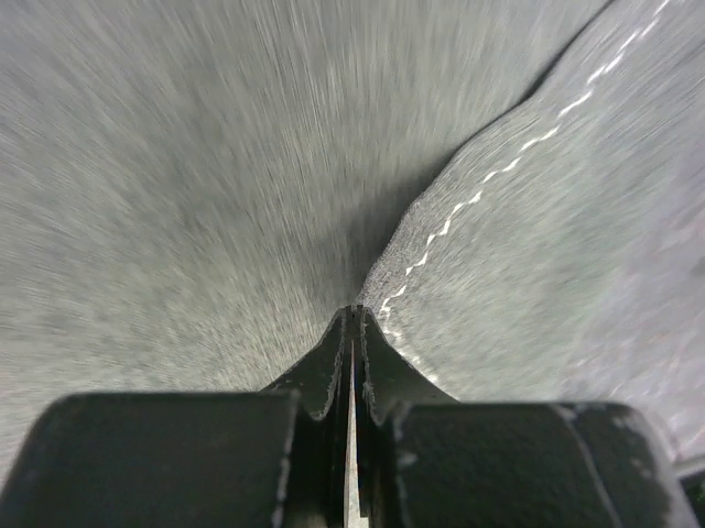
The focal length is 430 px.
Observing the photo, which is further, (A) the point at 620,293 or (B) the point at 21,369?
(A) the point at 620,293

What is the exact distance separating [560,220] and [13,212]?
23.0 centimetres

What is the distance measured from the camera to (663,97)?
218mm

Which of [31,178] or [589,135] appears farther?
[589,135]

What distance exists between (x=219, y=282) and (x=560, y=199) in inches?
6.63

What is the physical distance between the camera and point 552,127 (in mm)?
196

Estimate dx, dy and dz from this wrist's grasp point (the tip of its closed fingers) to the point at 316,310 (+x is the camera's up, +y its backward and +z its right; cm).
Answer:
(-0.1, -3.9, -1.7)

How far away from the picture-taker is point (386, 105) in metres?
0.162

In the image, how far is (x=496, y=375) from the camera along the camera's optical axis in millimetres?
256

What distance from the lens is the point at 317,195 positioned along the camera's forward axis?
166 mm

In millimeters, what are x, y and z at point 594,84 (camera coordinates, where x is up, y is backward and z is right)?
(84, -196, 108)

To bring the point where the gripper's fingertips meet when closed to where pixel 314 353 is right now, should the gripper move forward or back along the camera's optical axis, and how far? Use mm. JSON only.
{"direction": "back", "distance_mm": 47}

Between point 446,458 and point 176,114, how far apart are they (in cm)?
13.8

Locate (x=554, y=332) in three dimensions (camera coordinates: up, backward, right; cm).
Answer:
(-4.1, -26.2, 12.0)

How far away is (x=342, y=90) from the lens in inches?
6.03

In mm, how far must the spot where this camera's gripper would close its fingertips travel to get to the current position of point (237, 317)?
54

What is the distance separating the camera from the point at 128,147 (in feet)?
0.442

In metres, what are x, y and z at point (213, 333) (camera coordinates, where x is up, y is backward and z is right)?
(-0.028, -0.173, -0.059)

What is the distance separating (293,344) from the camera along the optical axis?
7.51 inches

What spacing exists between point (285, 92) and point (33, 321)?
116mm

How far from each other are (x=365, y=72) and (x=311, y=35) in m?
0.023

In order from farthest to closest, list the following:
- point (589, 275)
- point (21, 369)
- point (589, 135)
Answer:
point (589, 275) → point (589, 135) → point (21, 369)

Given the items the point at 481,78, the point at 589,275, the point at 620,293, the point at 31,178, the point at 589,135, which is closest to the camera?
the point at 31,178

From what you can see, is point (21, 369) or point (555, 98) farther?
point (555, 98)

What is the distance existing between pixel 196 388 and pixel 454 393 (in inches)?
5.58

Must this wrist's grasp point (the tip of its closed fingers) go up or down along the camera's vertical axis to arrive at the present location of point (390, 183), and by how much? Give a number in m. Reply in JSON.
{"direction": "up", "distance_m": 0.052}

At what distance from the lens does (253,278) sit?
0.558ft
